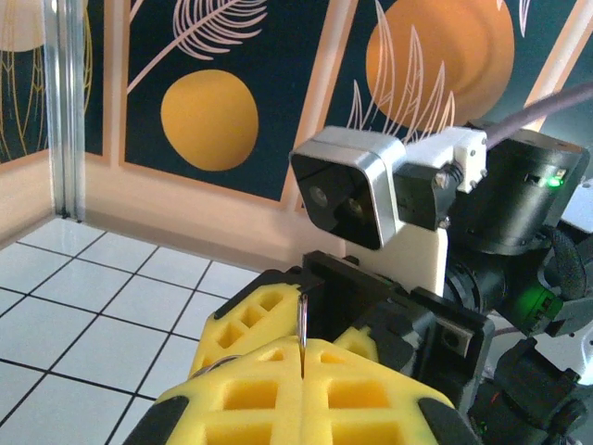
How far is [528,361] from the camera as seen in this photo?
406 mm

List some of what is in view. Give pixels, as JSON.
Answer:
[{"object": "thin metal keyring", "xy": [302, 320]}]

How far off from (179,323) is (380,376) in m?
0.49

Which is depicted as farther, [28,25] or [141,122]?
[141,122]

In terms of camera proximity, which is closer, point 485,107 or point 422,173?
point 422,173

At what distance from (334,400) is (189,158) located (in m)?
0.67

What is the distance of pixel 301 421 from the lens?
5.8 centimetres

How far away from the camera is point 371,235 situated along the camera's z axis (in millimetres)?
146

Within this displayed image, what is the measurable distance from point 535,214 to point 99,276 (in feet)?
1.88

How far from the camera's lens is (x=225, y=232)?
742 mm

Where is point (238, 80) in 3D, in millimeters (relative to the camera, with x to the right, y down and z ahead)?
(-95, -245, 620)

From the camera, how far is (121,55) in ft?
2.03

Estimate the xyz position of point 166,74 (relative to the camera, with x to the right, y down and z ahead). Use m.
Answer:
(-0.220, -0.257, 0.625)

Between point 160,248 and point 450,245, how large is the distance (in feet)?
1.86

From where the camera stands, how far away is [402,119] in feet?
2.04

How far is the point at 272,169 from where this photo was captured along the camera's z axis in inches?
26.82

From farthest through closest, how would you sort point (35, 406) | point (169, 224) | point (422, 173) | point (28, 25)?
point (169, 224) → point (28, 25) → point (35, 406) → point (422, 173)

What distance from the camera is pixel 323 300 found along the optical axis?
175 mm
